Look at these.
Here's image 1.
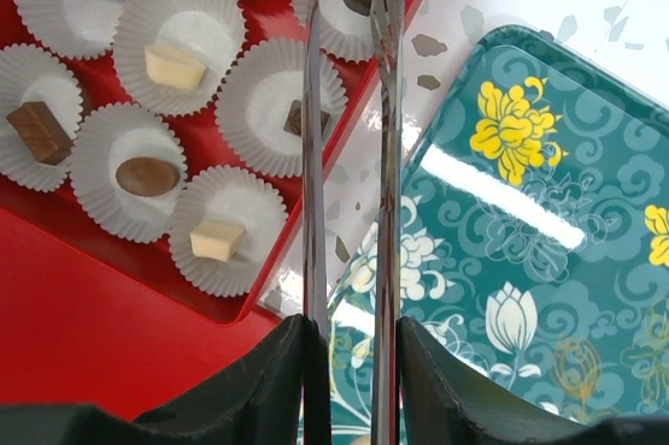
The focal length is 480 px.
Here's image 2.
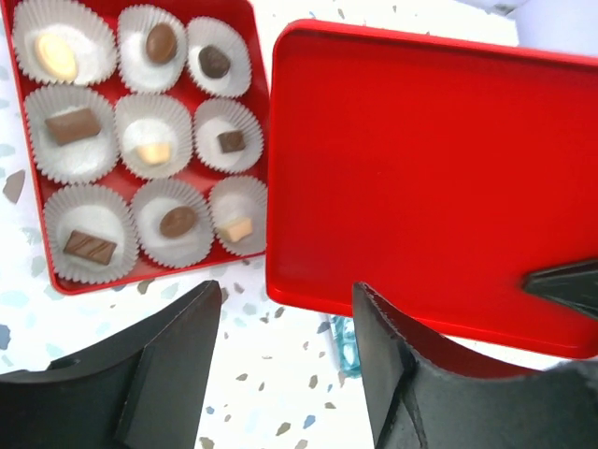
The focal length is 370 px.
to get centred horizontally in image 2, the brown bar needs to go right.
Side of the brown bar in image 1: left.
